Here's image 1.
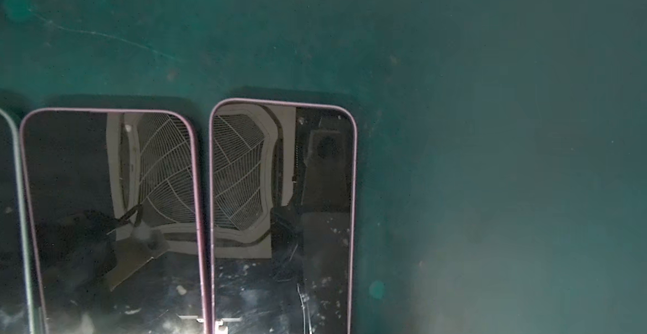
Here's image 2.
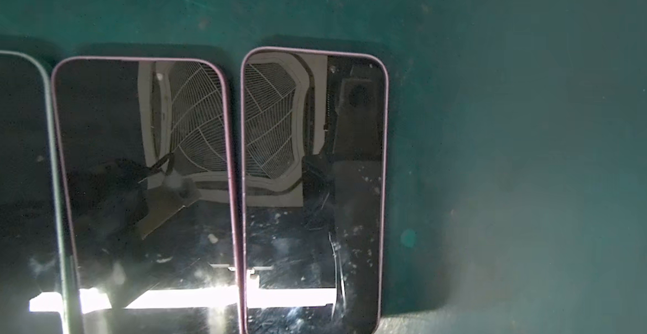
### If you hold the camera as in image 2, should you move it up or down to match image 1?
up

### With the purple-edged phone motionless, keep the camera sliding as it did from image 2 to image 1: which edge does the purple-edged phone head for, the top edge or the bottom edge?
the bottom edge

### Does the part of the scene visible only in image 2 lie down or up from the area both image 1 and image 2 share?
down

